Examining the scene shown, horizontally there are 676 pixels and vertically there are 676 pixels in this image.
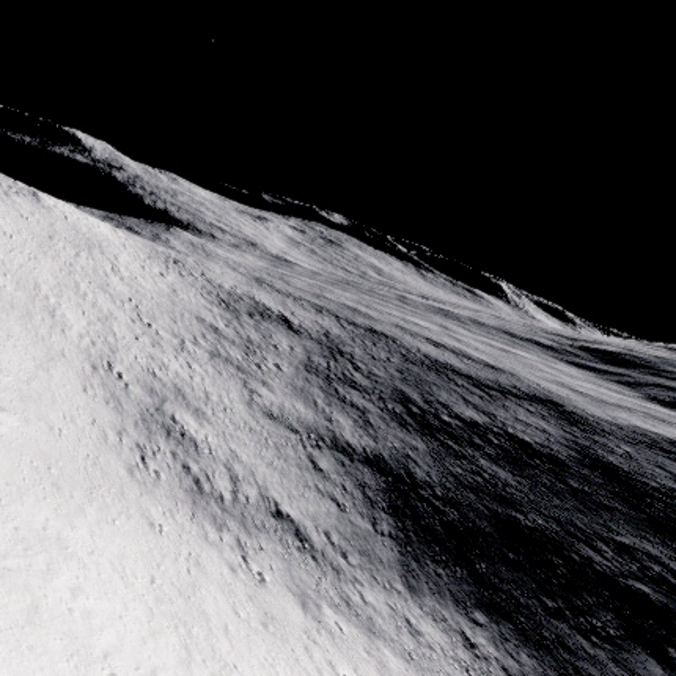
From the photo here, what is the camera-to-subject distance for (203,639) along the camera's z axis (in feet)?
62.0

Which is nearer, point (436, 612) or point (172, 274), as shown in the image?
point (436, 612)

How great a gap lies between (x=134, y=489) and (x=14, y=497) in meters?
7.79

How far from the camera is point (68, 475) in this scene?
2243cm

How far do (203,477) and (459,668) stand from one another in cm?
1713

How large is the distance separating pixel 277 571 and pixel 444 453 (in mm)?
27765

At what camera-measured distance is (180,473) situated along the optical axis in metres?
29.7

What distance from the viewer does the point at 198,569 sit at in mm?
23521

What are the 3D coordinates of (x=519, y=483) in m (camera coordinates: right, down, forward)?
(17.00, 13.74, 51.87)

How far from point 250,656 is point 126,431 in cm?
1479

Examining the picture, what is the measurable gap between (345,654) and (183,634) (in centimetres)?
937

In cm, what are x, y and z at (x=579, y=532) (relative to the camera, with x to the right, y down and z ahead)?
(2006, 1626, 4681)

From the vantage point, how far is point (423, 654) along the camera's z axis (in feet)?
93.5

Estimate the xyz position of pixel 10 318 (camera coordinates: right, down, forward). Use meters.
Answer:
(-20.68, -1.20, 29.51)

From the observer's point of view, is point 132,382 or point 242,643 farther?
point 132,382

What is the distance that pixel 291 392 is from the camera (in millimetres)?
50169

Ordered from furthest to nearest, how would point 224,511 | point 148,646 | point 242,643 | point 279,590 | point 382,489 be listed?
point 382,489, point 224,511, point 279,590, point 242,643, point 148,646

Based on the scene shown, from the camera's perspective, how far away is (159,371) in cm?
3814

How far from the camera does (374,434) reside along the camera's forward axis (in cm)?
5033

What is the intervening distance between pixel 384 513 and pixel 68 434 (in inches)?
949

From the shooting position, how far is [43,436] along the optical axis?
23.4 meters

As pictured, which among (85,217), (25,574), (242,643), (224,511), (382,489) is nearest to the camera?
(25,574)

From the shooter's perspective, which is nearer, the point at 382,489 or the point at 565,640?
the point at 565,640
